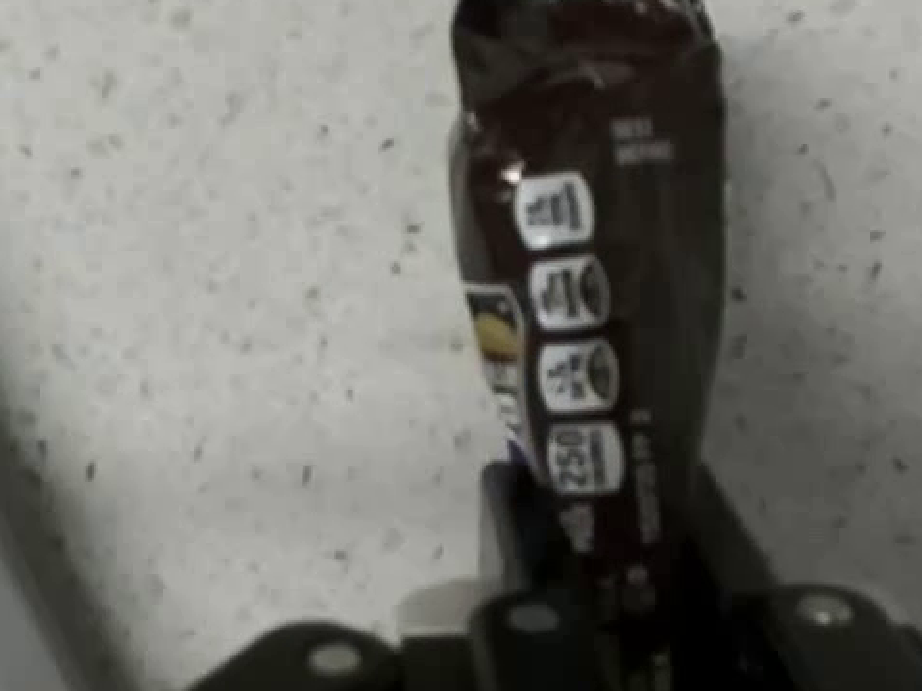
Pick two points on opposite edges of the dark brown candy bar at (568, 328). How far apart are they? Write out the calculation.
Real span: about 2.6 cm
Edges: (475, 328), (719, 328)
Apparent span = 719 - 475 = 244 px
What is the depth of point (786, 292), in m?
0.192
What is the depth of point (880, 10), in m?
0.183
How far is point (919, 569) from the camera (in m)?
0.203
